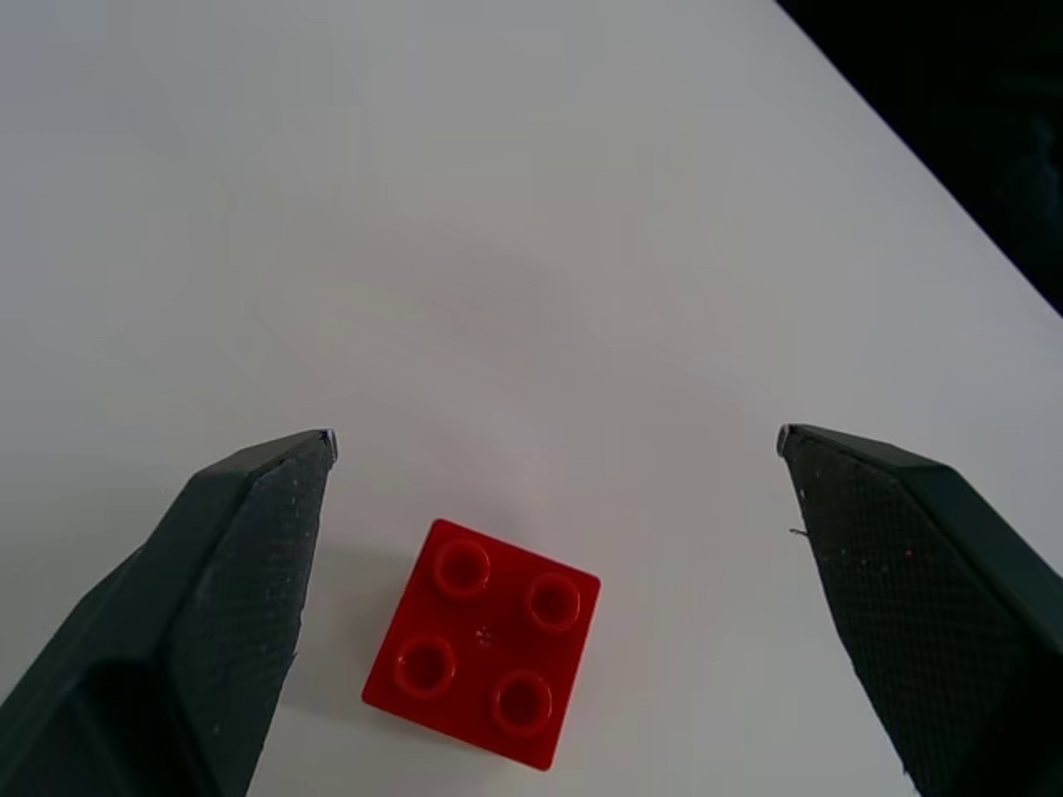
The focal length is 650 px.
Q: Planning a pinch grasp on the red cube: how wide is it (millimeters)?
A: about 32 millimetres
